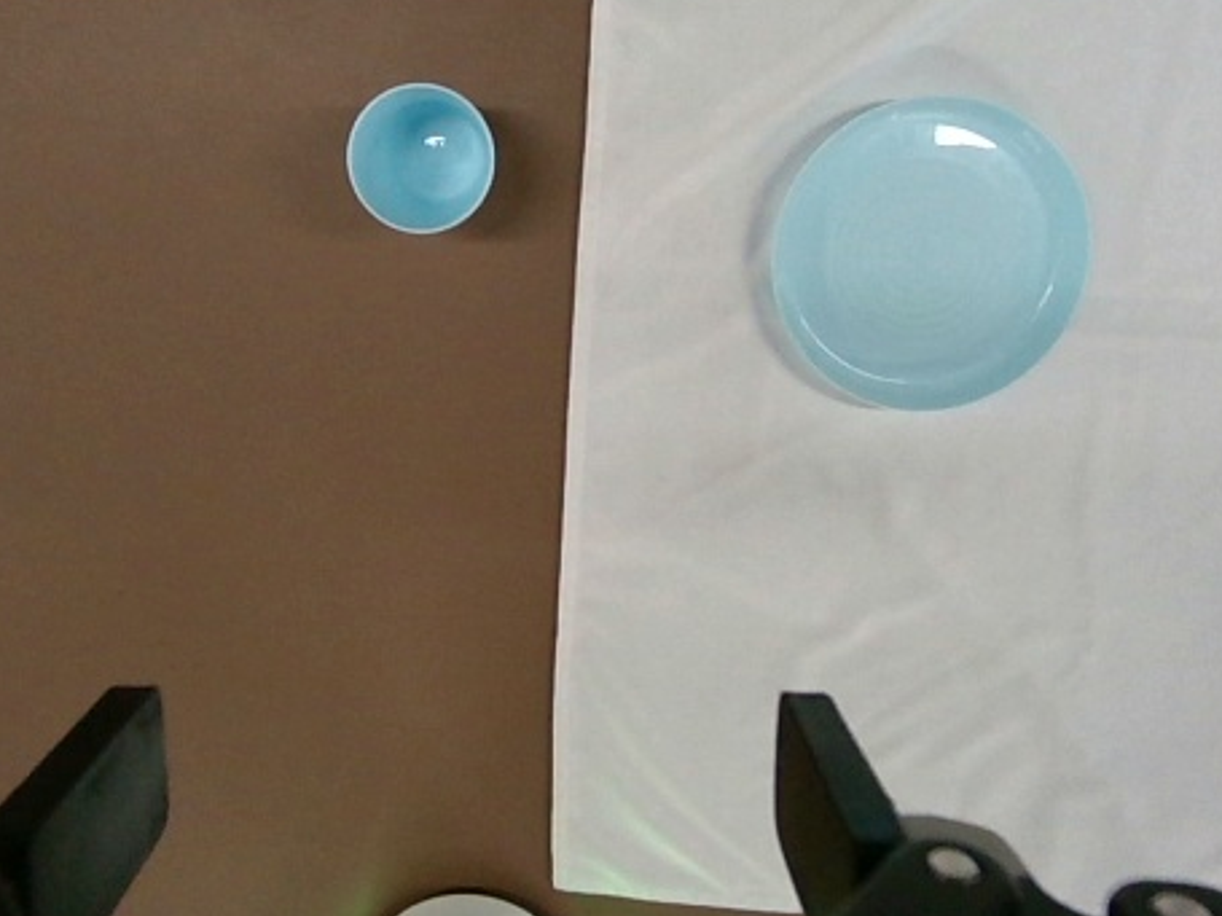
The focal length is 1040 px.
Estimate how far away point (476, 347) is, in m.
0.640
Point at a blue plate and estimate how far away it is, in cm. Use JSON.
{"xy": [927, 253], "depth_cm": 61.3}
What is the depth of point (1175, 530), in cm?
64.8
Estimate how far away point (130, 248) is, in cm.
63.3
